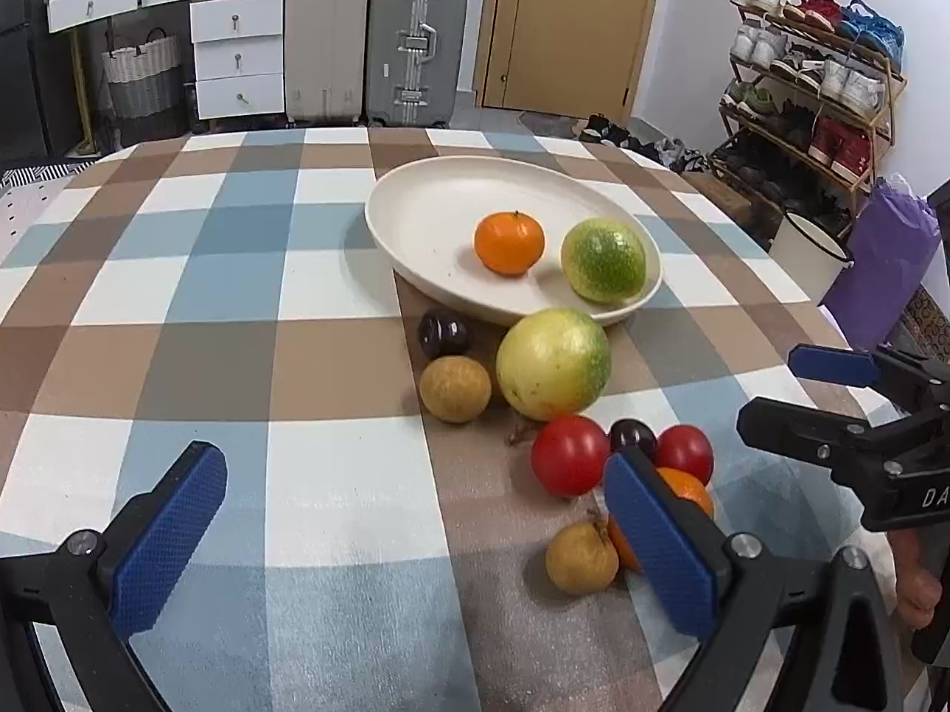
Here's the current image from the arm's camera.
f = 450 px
The 3D distance between the small brown fruit at (x=453, y=386) and the dark fruit at (x=445, y=333) comes to 4.1cm.
In reality, the small brown fruit at (x=453, y=386) is 3.4cm wide.
Out of the small brown fruit at (x=453, y=386) and the cream plate, the one further from the camera is the cream plate.
As the crow flies, the green-yellow round fruit at (x=556, y=356) to the cream plate at (x=424, y=210) is 21.4cm.
